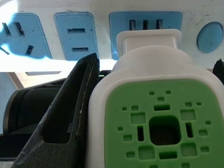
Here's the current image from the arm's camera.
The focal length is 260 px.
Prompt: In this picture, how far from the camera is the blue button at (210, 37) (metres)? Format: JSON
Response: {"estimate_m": 0.161}

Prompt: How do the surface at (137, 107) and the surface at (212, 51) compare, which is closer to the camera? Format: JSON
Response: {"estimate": "surface at (137, 107)"}

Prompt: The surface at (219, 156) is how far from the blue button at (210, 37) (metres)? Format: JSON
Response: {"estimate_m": 0.104}

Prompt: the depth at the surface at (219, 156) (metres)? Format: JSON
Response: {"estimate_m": 0.076}

